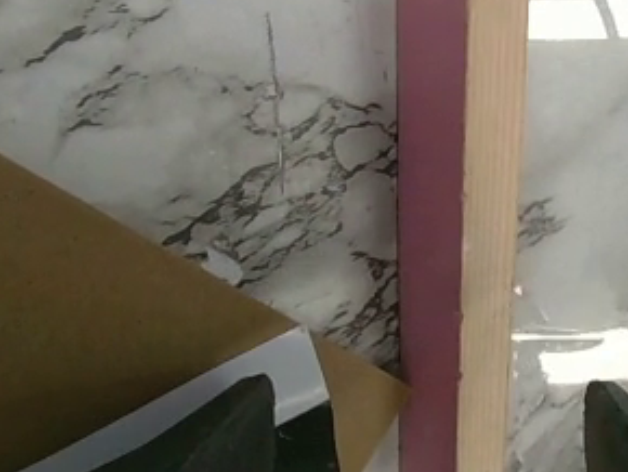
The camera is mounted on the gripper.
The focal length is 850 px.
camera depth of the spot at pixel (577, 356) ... 0.226 m
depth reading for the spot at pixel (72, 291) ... 0.142 m
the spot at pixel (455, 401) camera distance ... 0.175 m
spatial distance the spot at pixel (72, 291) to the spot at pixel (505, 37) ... 0.084 m
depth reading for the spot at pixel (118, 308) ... 0.147 m
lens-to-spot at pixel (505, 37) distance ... 0.149 m
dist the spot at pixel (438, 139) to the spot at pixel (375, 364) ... 0.054 m
